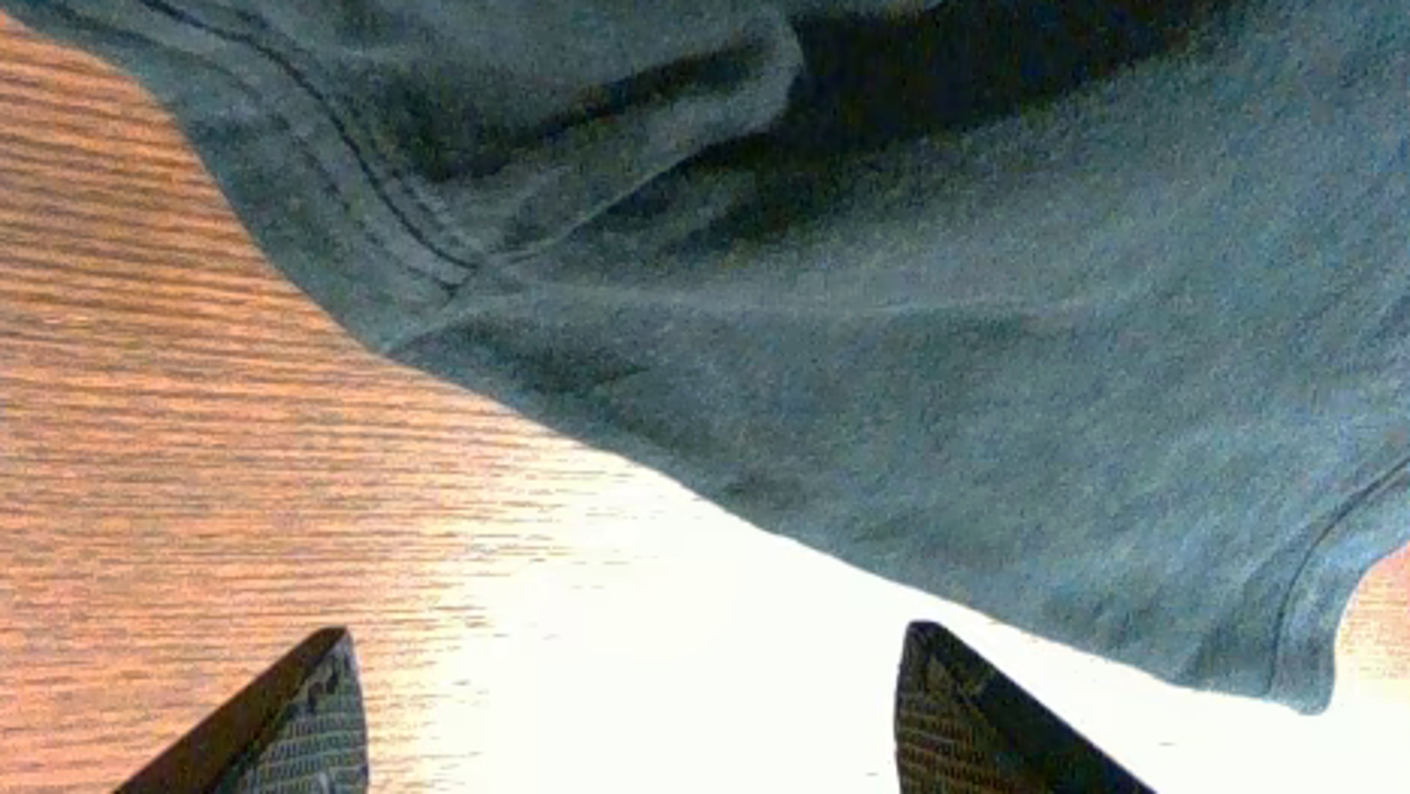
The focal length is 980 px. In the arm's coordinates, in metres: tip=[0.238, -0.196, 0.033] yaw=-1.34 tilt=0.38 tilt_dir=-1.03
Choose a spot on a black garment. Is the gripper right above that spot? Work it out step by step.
Black garment: at (952, 149)
Where the gripper would land: (510, 469)
Error right in the picture ≈ 0.064 m
Error up in the picture ≈ 0.042 m
Picture right, in the arm's axes = (cos(yaw), sin(yaw)) = (cos(-1.34), sin(-1.34)) = (0.229, -0.973)
Picture up, in the arm's axes = (-sin(yaw), cos(yaw)) = (0.973, 0.229)
Move = error right × picture right + error up × picture up = 0.064 × (0.229, -0.973) + 0.042 × (0.973, 0.229) = (0.056, -0.053) m
Target = tip + move = (0.238, -0.196) + (0.056, -0.053) = (0.294, -0.249) m
Length of the move = √(0.056² + (-0.053)²) = 0.077 m
Lined up (within 0.02 m)? 0.077 ≥ 0.02, so no
